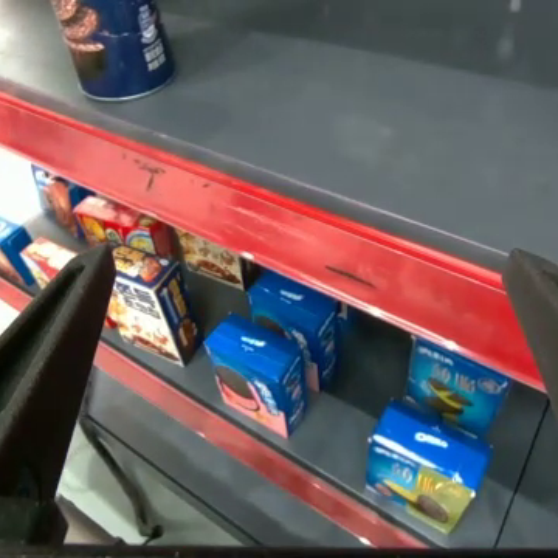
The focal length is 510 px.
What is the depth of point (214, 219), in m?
0.29
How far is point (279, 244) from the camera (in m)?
0.27
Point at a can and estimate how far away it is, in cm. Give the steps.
Pixel: (112, 28)
Edge pixels: (71, 56), (161, 27)
Size in the image = sqrt((161 - 71)^2 + (56 - 27)^2) = 95 px
True size ≈ 6.0 cm
Depth = focal length * true size / size in the image = 510 * 6.0 / 95 = 32.2 cm
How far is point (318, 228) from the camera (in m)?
0.25
